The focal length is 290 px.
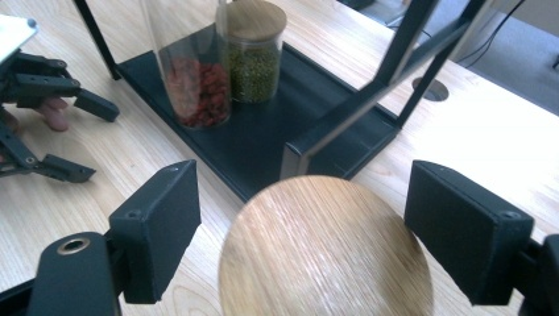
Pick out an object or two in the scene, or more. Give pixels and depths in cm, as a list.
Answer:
- round wooden lid (326, 250): 9.3 cm

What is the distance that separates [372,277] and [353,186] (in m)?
0.033

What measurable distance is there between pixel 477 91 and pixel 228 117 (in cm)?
34.4

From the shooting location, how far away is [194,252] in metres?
0.241

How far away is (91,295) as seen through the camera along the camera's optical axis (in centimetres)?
4.8

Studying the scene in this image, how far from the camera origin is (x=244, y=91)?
314 millimetres

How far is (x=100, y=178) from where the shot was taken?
0.902 feet

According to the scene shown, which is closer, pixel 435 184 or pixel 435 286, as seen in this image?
pixel 435 184

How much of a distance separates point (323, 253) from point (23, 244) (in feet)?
0.881

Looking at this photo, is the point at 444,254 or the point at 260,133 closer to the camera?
the point at 444,254

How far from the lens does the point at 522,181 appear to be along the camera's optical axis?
312 millimetres

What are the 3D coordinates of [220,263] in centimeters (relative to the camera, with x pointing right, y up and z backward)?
(-1.8, -3.3, -8.9)

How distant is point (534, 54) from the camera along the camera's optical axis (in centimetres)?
165.6

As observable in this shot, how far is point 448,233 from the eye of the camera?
0.076m

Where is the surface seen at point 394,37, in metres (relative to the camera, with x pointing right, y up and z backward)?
(0.060, 0.062, -0.148)

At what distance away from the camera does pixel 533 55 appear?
1.649 m

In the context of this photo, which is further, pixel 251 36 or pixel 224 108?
pixel 224 108
